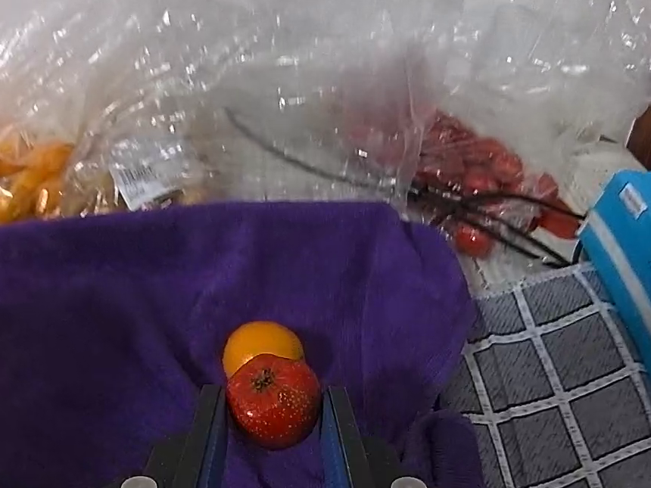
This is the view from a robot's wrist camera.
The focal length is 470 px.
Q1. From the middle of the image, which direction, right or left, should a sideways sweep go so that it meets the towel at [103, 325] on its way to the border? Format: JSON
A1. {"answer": "left"}

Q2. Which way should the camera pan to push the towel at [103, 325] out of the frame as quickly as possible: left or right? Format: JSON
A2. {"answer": "right"}

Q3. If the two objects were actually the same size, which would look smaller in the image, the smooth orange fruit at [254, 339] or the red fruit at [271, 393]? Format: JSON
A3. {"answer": "the smooth orange fruit"}

